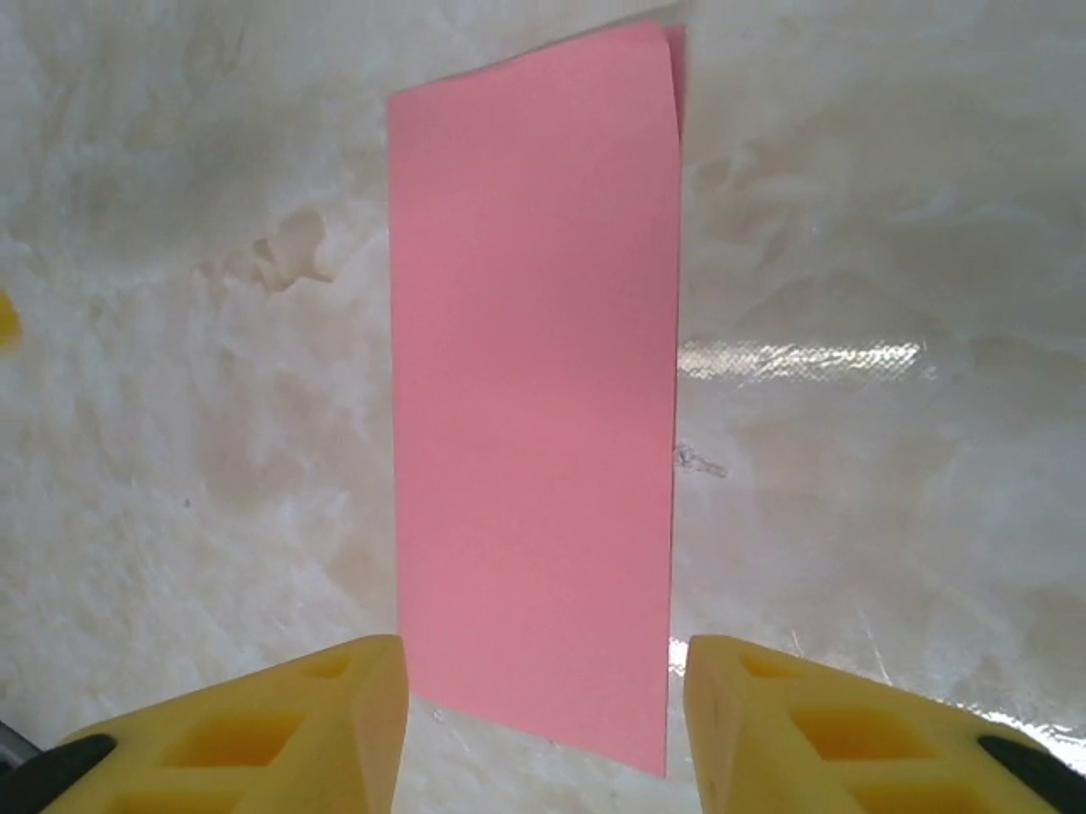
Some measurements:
Where in the image can you see the paper?
(535, 407)
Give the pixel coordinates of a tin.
Not in view.
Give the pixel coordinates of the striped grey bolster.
Not in view.
